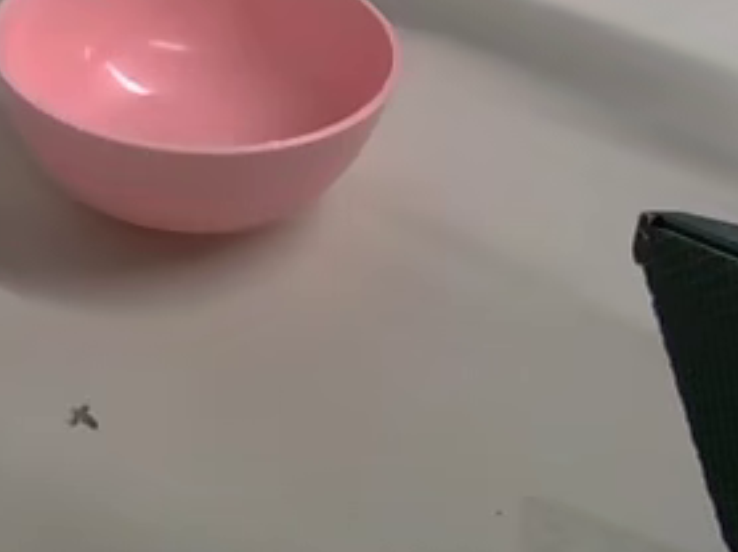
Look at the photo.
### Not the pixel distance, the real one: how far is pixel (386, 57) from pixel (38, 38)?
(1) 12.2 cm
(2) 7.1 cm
1

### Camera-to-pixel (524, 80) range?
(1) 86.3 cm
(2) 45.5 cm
2

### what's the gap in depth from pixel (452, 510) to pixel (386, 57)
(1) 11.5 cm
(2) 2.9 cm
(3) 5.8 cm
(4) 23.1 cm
3

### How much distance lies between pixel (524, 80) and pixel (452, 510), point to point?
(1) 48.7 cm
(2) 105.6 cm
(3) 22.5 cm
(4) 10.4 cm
3

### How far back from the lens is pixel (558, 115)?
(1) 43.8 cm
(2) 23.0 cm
1

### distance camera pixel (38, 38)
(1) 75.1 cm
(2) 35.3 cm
2

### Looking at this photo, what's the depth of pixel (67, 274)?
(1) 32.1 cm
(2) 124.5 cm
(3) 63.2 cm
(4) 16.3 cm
1

